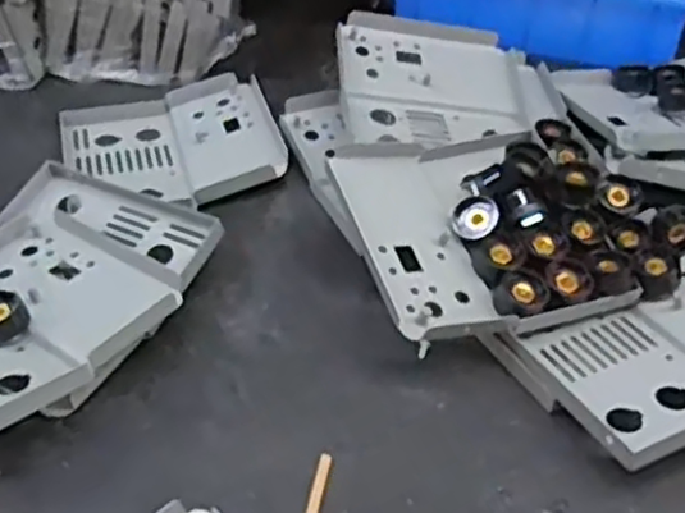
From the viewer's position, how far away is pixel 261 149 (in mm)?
687

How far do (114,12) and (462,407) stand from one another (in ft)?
1.632

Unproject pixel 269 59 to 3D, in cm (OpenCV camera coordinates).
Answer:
(-7.2, -19.5, 84.7)

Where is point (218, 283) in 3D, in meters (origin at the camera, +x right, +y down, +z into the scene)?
(-0.084, 0.018, 0.587)

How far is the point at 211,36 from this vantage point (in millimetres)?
785

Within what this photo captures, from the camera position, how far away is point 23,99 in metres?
0.811

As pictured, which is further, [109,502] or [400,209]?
[400,209]

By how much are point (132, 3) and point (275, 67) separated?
14.5 cm

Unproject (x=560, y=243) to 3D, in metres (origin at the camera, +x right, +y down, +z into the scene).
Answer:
(0.141, -0.008, 0.552)

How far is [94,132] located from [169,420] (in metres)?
0.344

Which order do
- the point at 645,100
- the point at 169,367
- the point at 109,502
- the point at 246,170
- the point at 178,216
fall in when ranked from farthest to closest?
the point at 645,100, the point at 246,170, the point at 178,216, the point at 169,367, the point at 109,502

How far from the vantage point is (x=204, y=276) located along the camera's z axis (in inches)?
23.18

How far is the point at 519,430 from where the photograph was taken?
492 millimetres

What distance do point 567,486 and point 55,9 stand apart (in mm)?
614

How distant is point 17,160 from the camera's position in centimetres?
73.3

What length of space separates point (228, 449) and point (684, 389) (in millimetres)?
263

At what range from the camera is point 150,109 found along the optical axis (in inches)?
30.56

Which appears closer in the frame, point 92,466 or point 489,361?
point 92,466

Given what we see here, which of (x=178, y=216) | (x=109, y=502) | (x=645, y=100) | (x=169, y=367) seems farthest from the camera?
(x=645, y=100)

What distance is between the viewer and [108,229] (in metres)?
0.609

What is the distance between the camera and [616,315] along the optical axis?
0.546m

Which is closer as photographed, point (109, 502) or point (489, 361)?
point (109, 502)

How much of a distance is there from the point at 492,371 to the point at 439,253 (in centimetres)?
8.2
